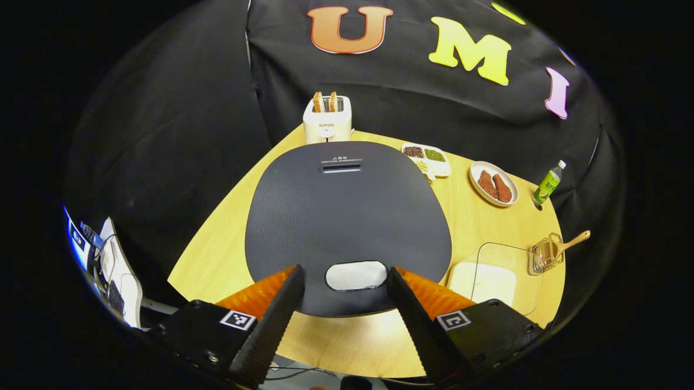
### From where this photo was taken, how far away is the spot at pixel [237, 195]?
~0.413 m

### The shut rice cooker near [347, 211] further away than the spot at pixel [454, 115]? Reply YES or NO.
NO

### Which would the camera see as farther away: the spot at pixel [476, 284] or the spot at pixel [355, 290]?
the spot at pixel [476, 284]

### What is the true 3D distance from the shut rice cooker near [347, 211] to the spot at pixel [412, 280]?
~0.094 m

### What's the range from the camera to the spot at pixel [398, 162]?
~0.230 m

### Which one is closer up, the spot at pixel [434, 86] or the spot at pixel [412, 280]?
the spot at pixel [412, 280]

